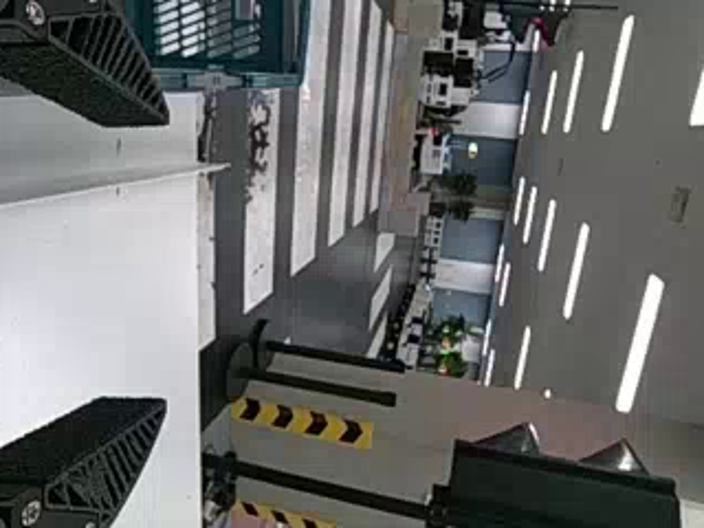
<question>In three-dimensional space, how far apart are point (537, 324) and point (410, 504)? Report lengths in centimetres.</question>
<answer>As the crow flies, point (537, 324) to point (410, 504) is 709.1 cm.</answer>
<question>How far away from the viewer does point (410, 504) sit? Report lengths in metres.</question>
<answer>The z-distance from the camera to point (410, 504) is 1.629 m.</answer>
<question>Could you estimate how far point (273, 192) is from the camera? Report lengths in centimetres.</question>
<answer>Point (273, 192) is at a depth of 281.9 cm.</answer>
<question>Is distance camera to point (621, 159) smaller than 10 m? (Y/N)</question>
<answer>Y</answer>
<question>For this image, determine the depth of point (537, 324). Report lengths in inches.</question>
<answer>Along the camera's viewing axis, point (537, 324) is 318.2 in out.</answer>
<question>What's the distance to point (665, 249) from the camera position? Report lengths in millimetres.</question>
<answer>The distance from the camera to point (665, 249) is 3731 mm.</answer>
